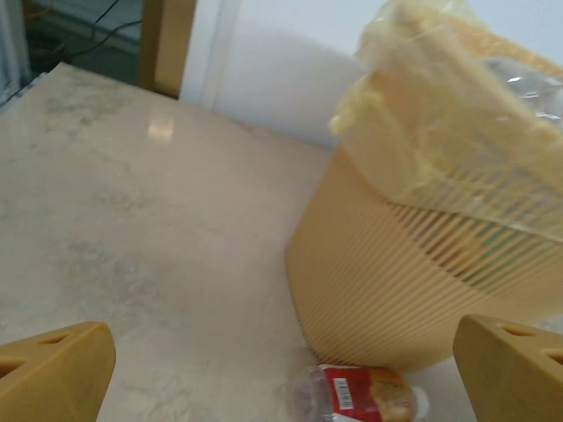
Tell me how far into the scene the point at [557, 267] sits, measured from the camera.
Approximately 205 mm

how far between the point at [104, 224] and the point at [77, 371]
Approximately 342 mm

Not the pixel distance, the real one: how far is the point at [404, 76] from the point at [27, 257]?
Approximately 368 mm

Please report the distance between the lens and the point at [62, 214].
Approximately 377 mm

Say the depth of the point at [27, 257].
Approximately 333 mm

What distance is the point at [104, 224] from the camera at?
Approximately 387 mm

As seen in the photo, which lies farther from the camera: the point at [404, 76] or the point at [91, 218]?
The point at [91, 218]

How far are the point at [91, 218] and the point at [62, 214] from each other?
Approximately 30 mm

